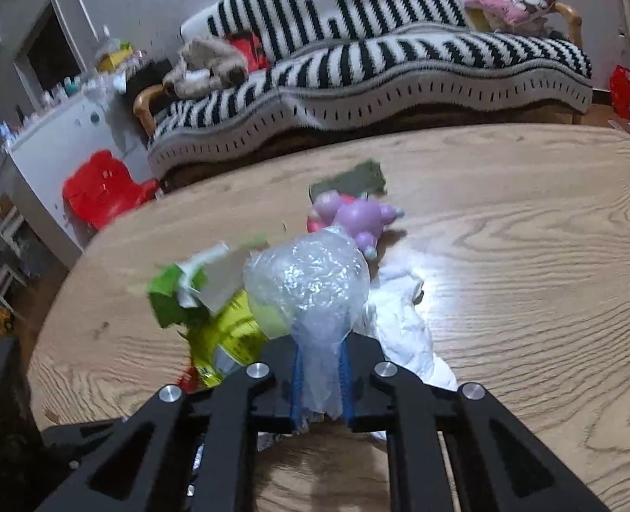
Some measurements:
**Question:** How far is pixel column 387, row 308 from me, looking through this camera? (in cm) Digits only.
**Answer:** 16.9

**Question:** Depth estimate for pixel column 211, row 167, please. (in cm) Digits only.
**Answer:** 90.5

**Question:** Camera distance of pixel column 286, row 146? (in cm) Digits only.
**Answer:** 81.4

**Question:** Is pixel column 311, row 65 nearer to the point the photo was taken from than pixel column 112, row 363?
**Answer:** no

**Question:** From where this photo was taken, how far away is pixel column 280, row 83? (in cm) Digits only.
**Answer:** 72.3

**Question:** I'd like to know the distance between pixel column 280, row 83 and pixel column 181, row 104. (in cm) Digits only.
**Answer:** 47.5

